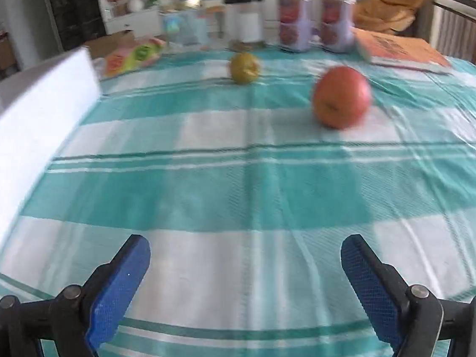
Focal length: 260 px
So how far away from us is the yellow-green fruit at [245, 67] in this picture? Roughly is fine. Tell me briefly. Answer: Roughly 34 centimeters.
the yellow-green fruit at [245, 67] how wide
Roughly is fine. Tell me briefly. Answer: Around 4 centimeters across.
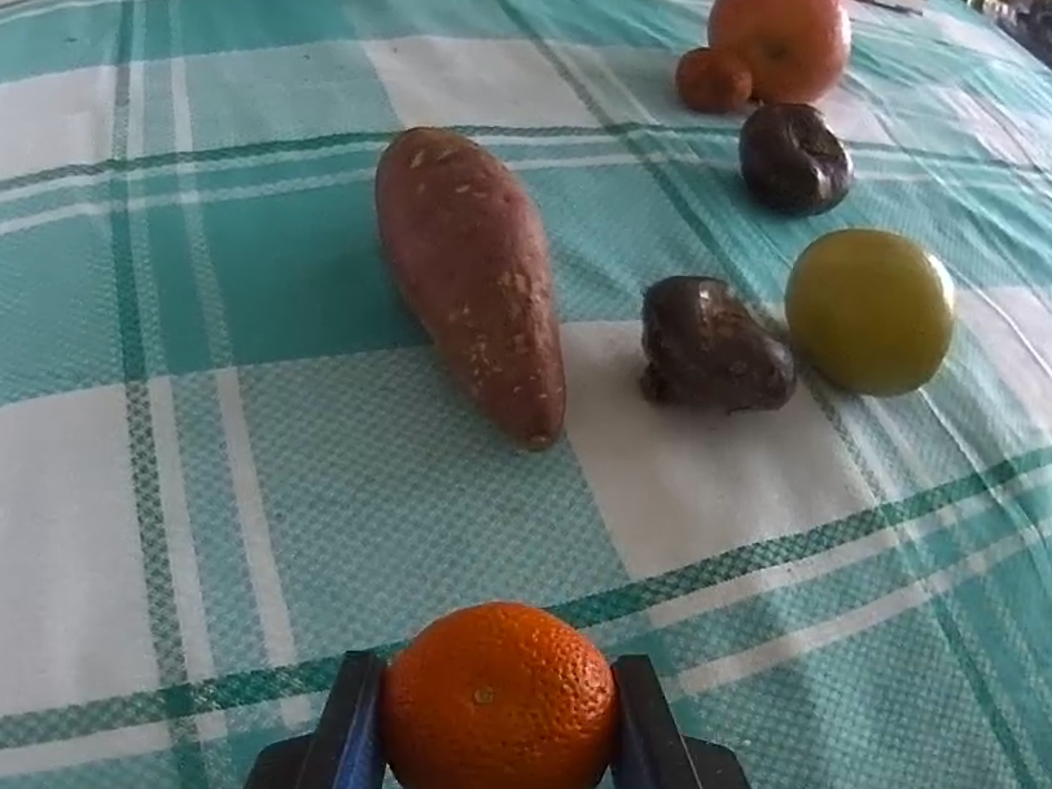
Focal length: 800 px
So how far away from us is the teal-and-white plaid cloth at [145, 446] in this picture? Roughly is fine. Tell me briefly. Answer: Roughly 17 centimeters.
